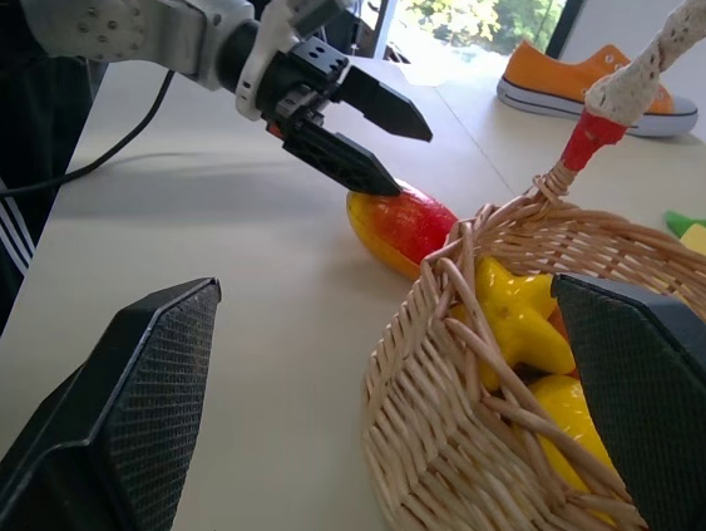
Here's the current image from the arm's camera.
How far back from the lens is the mango at (x=401, y=225)?
Answer: I'd estimate 0.315 meters.
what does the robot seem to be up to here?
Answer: probably putting fruit in a basket
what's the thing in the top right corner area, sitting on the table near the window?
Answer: an orange sneaker with a white sole
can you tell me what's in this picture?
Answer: a robot arm reaches toward a red and yellow mango-like fruit beside a wicker basket holding yellow items, with an orange shoe farther back on a pale table.
